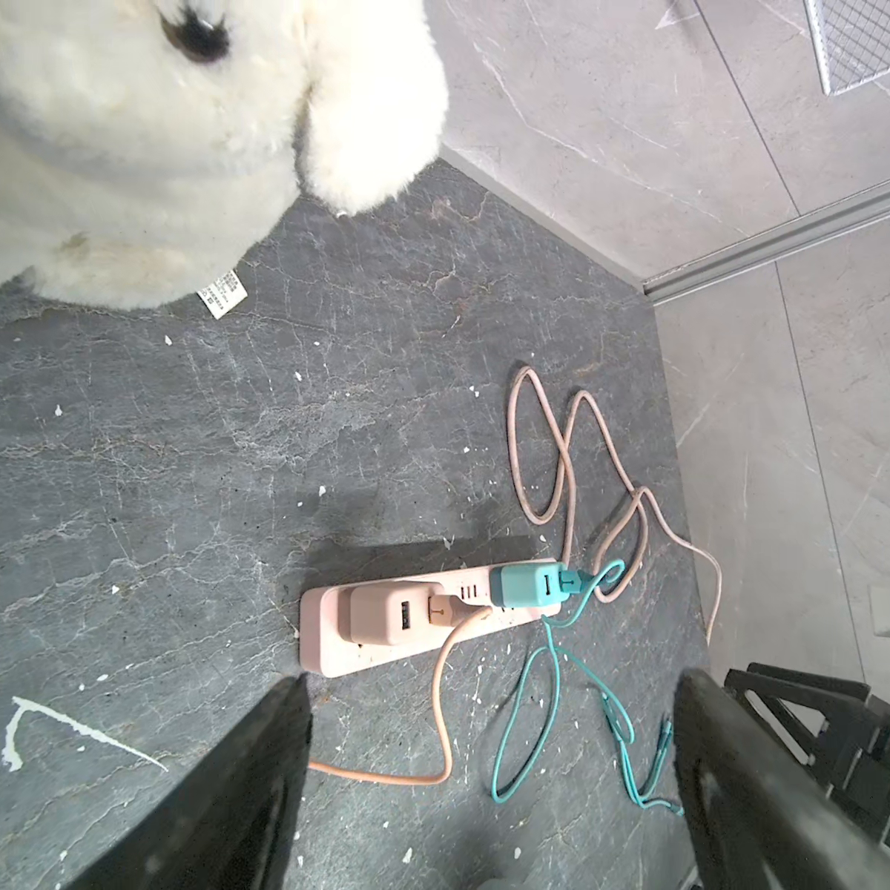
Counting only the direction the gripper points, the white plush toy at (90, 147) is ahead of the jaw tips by 6.8 centimetres.
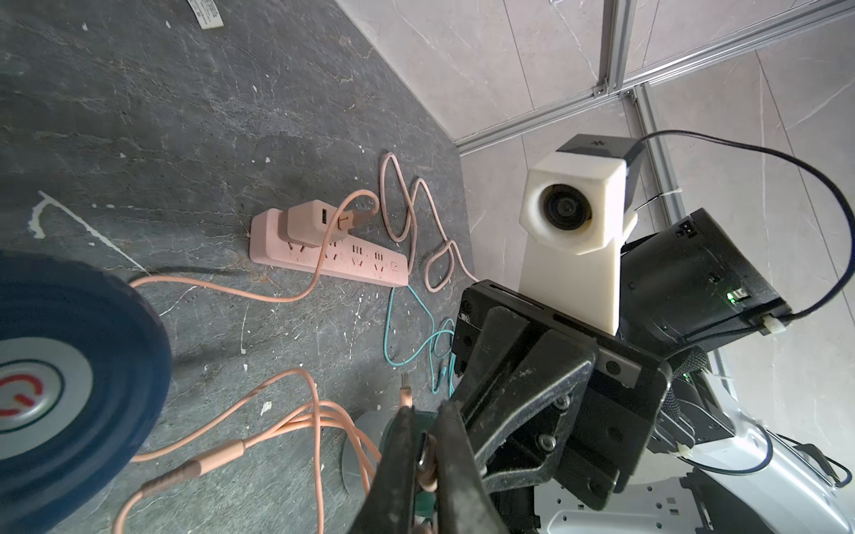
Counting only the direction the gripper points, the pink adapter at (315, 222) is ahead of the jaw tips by 16.7 centimetres.
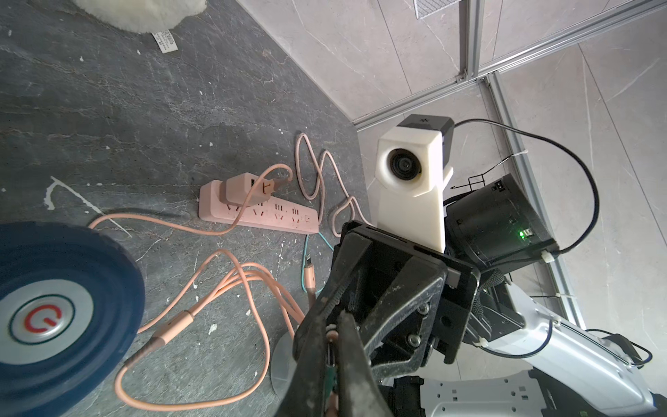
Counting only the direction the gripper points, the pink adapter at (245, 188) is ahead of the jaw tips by 17.4 centimetres.
